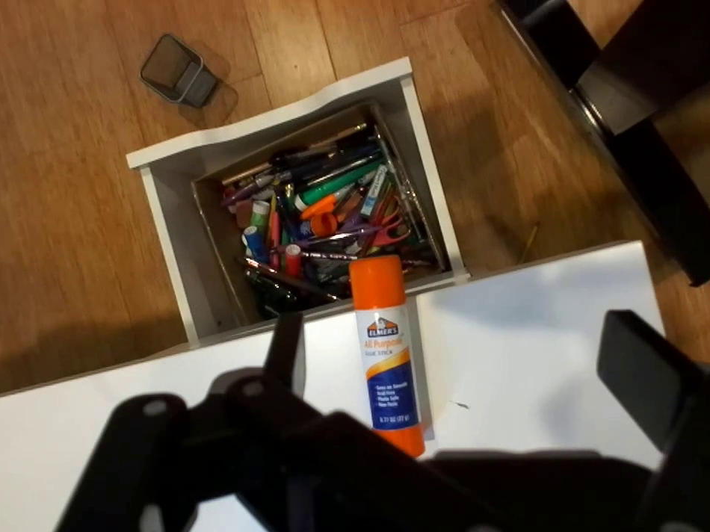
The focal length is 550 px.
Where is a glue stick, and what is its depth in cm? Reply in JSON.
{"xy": [377, 282], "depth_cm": 27.5}
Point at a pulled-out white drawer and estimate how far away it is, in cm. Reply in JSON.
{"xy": [193, 154], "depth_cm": 61.3}
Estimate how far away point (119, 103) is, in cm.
112.7
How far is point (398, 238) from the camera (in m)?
0.631
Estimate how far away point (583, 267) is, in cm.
28.0
